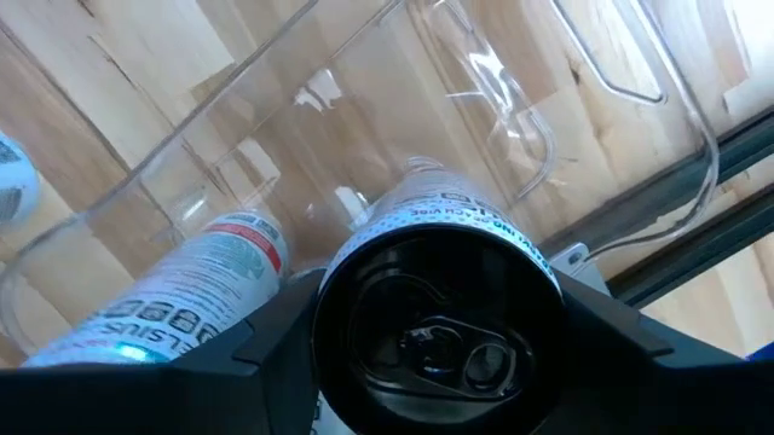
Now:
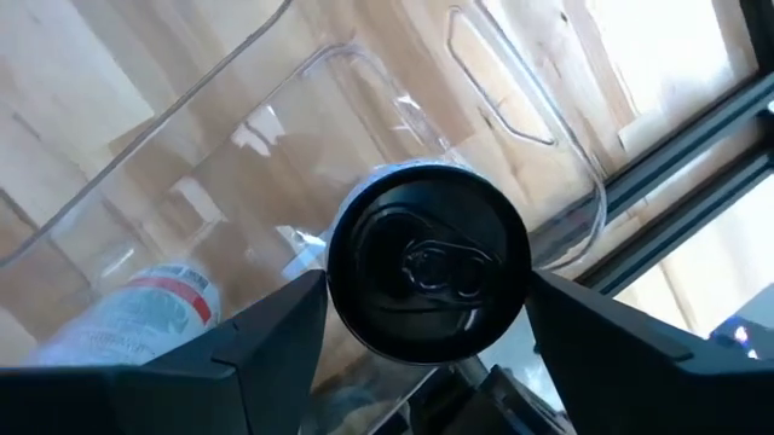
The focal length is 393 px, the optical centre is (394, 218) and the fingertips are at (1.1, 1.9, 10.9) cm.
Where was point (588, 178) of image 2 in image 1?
[692, 139]
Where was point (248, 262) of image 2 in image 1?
[310, 220]
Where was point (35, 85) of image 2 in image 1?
[126, 26]
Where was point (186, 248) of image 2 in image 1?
[257, 199]
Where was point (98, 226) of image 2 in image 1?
[180, 171]
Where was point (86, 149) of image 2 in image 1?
[171, 93]
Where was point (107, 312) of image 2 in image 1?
[194, 253]
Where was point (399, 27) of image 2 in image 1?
out of view
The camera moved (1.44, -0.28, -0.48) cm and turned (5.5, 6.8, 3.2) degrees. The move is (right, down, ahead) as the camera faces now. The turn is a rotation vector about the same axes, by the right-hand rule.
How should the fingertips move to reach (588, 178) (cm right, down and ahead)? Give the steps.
In image 1: (692, 139)
Lens distortion: small, but the shift is too small to rely on once the turn is undone
Depth by eye ≈ 30.2 cm
Right of the camera = (x - centre x) · depth / focal length = (588 - 394) · 30.2 / 393 = 14.9 cm
Down from the camera = (y - centre y) · depth / focal length = (178 - 218) · 30.2 / 393 = -3.1 cm
From the fingertips = (right, down, depth) - fingertips = (14.9, -3.1, 30.2) - (1.1, 1.9, 10.9) = (13.8, -5.0, 19.3) cm
Between the fingers? no
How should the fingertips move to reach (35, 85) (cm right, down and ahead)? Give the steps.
In image 1: (126, 26)
Lens distortion: small
With the camera's turn undone = (126, 26) rotated by (-5.5, -6.8, -3.2) degrees = (55, 72)
Shift in x = 55 - 35 = 20 px
Pixels from centre = 55 - 394 = -339 px
Depth = (focal length · move right - pixels from centre · move ahead) / shift = (393 · 1.44 - (-339) · (-0.48)) / 20 = (565.92 - 162.72) / 20 = 403.2 / 20 = 20.2 cm
Right of the camera ≈ -18.7 cm
Down from the camera ≈ -6.9 cm
From the fingertips = (right, down, depth) - fingertips = (-18.7, -6.9, 20.2) - (1.1, 1.9, 10.9) = (-19.8, -8.8, 9.3) cm
Between the fingers? no
